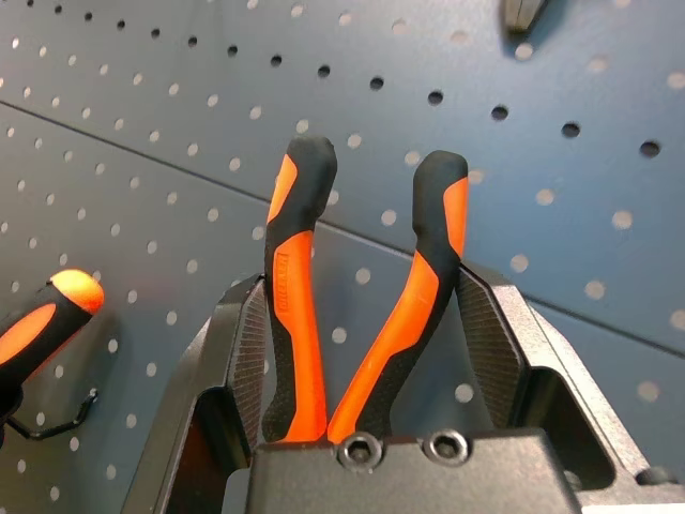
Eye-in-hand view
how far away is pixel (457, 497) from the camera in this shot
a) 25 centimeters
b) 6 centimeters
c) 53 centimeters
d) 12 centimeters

b

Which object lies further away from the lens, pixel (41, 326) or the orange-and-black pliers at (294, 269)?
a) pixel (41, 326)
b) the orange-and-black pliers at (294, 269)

a

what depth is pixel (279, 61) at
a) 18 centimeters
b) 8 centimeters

a

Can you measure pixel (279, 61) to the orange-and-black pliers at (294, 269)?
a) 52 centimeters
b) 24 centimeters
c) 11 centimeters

c

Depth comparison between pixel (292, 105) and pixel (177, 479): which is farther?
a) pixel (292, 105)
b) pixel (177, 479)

a

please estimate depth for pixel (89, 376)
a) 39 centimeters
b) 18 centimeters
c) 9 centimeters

b

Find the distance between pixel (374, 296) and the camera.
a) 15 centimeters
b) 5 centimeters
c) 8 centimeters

a

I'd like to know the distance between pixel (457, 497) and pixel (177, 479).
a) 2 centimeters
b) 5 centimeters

b

